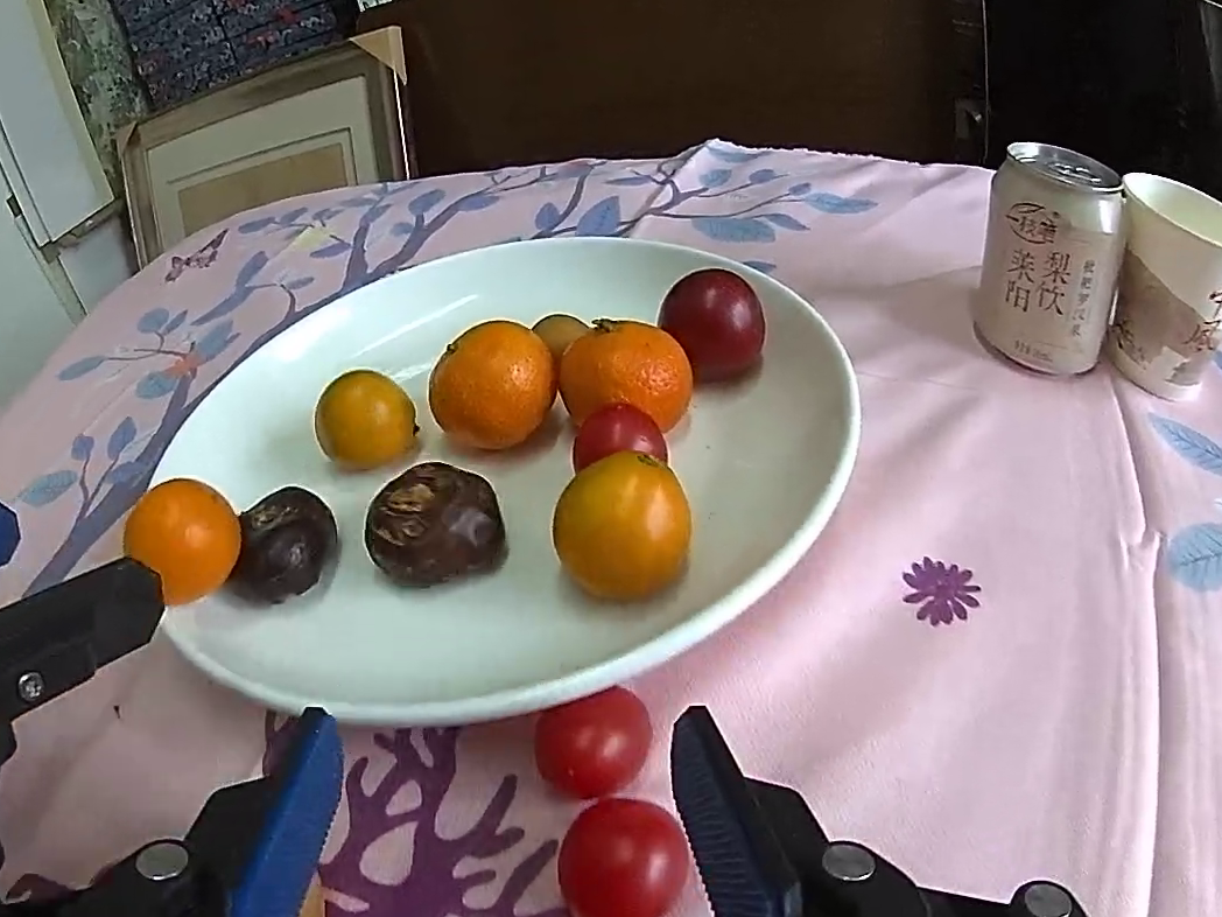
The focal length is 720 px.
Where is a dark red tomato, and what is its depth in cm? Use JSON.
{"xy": [624, 859], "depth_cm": 14.0}
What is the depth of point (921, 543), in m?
0.202
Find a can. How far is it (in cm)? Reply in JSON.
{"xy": [1059, 205], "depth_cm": 19.1}
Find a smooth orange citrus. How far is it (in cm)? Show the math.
Position in the image: (494, 379)
Edges: (447, 433), (541, 339)
Apparent size = √((541 − 447)² + (433 − 339)²) = 133 px
True size ≈ 4.5 cm
Depth = focal length × true size ÷ apparent size = 720 × 4.5 ÷ 133 = 24.4 cm
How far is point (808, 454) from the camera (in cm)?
20.1
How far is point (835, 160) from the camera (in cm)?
40.7
